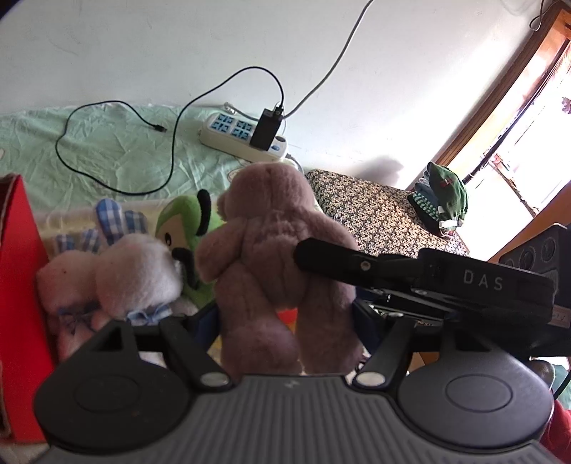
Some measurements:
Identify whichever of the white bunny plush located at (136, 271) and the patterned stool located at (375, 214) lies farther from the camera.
patterned stool
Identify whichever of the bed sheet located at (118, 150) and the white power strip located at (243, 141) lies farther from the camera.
white power strip
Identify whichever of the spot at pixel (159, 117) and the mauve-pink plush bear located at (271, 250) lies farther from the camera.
spot at pixel (159, 117)
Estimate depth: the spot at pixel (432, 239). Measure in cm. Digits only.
89.6
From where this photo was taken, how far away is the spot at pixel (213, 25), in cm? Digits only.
37.4
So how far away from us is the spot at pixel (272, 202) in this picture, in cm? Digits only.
13.8
